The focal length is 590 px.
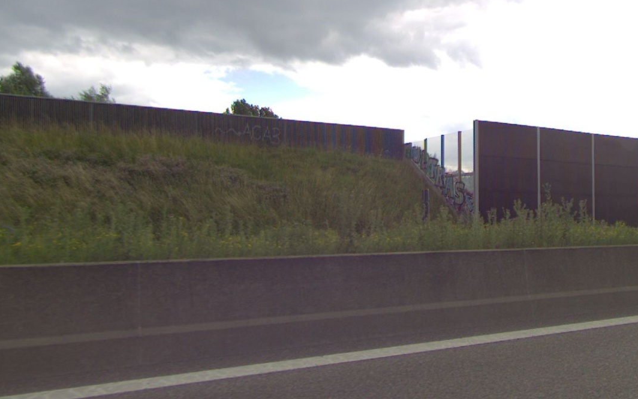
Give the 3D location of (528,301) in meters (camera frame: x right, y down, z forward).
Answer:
(2.82, 1.32, 7.71)

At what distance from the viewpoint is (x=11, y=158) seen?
29841mm

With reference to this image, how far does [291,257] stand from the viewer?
646 centimetres

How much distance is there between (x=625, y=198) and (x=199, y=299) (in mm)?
40372

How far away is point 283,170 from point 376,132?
10.2 metres

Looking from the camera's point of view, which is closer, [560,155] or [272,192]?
[272,192]

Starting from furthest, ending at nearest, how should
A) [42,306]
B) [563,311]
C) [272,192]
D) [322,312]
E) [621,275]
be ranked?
[272,192] → [621,275] → [563,311] → [322,312] → [42,306]

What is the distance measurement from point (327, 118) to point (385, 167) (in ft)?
18.0

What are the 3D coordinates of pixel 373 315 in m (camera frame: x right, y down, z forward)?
(0.64, 1.28, 6.75)

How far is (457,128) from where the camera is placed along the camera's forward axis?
38330 mm

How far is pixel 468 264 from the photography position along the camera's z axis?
7422mm

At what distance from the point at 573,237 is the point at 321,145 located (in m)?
33.1

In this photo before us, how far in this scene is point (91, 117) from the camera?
35737mm

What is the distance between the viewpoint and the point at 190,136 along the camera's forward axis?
37.1m

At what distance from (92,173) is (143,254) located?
26.5 metres

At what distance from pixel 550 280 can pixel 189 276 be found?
4.99 m

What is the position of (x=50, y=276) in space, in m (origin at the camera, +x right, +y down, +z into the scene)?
(-2.34, 0.65, 5.47)

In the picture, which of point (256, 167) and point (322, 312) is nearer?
point (322, 312)

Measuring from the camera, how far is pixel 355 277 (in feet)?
22.0

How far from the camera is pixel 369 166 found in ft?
131

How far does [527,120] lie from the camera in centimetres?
3582

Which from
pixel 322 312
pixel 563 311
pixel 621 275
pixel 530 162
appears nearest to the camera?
pixel 322 312

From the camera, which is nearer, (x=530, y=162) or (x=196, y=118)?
(x=530, y=162)
